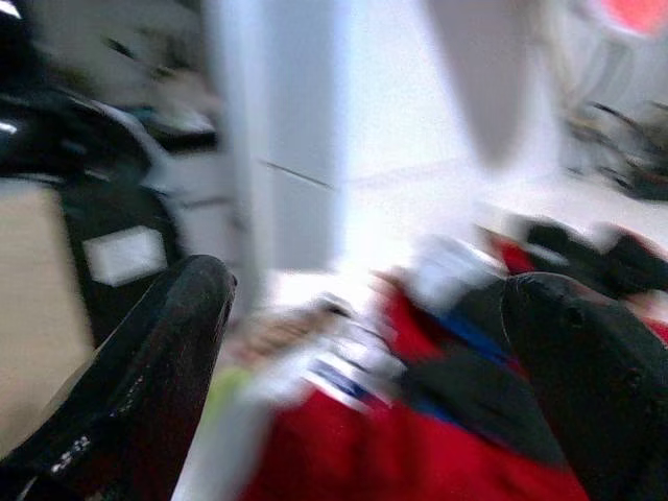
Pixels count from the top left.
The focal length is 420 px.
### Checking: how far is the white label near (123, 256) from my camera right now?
roughly 48 cm

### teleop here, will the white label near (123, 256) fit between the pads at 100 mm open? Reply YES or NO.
YES

